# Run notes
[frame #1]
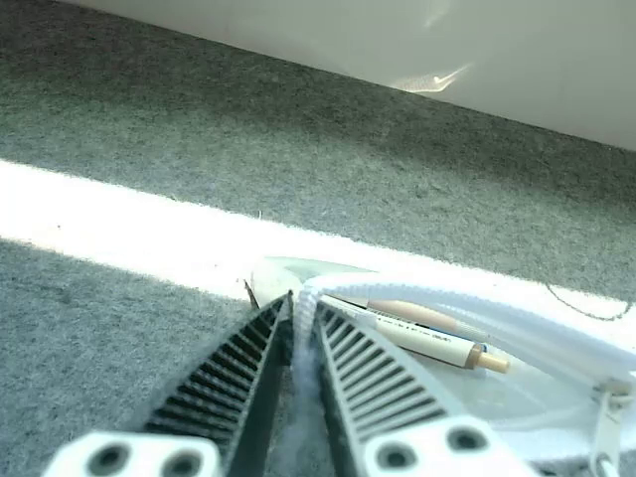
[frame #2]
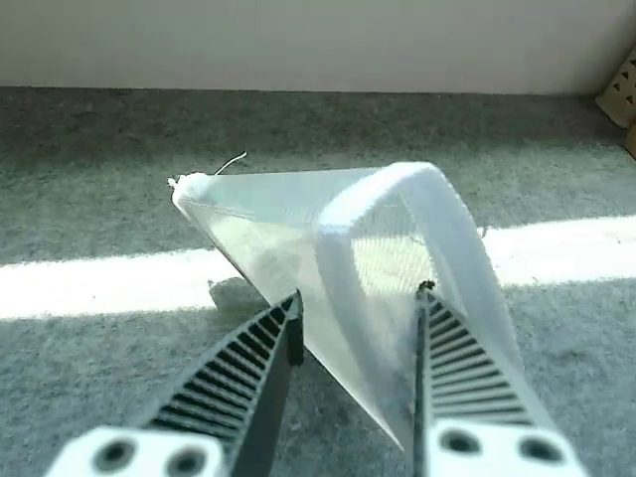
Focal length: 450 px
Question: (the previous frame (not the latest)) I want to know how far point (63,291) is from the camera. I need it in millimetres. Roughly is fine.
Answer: 286

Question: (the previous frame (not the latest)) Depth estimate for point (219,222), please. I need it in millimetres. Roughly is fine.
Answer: 350

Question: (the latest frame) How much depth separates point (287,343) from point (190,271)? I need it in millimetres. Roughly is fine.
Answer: 205

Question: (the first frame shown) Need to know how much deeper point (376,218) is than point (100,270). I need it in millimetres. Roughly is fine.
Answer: 95

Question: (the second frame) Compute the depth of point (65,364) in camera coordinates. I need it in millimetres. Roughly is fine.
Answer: 263

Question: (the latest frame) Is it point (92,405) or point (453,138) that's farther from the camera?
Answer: point (453,138)

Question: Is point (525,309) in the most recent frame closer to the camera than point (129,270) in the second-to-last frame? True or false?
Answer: false

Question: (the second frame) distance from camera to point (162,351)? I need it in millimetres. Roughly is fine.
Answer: 281

